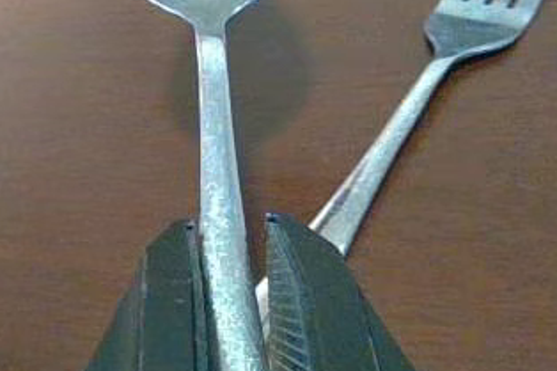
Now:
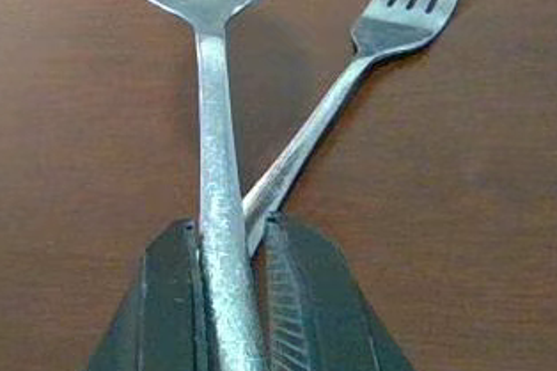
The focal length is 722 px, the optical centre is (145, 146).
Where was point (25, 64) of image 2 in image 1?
[63, 63]
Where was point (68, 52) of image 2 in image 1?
[109, 50]
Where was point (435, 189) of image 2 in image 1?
[534, 206]
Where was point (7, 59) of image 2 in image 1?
[43, 57]
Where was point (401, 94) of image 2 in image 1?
[486, 99]
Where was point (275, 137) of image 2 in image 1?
[347, 146]
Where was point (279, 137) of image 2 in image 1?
[351, 146]
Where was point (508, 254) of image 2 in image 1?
out of view
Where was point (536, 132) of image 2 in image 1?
out of view
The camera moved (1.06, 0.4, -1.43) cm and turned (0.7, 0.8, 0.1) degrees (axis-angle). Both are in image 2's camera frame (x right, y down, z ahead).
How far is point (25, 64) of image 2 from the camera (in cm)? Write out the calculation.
Match in image 1: (63, 63)
Lens distortion: small
With the camera's turn undone = (63, 63) rotated by (-0.7, -0.8, -0.1) degrees = (53, 72)
Disparity in x = 53 - 25 = 28 px
Pixels from centre = 53 - 145 = -92 px
Depth = (focal length * move right - pixels from centre * move ahead) / disparity = (722 * 1.06 - (-92) * (-1.43)) / 28 = (765.32 - 131.56) / 28 = 633.76 / 28 = 22.6 cm
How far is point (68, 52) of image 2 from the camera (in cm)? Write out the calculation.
Match in image 1: (109, 50)
Lens distortion: small
With the camera's turn undone = (109, 50) rotated by (-0.7, -0.8, -0.1) degrees = (99, 59)
Disparity in x = 99 - 68 = 31 px
Pixels from centre = 99 - 145 = -46 px
Depth = (focal length * move right - pixels from centre * move ahead) / disparity = (722 * 1.06 - (-46) * (-1.43)) / 31 = (765.32 - 65.78) / 31 = 699.54 / 31 = 22.6 cm
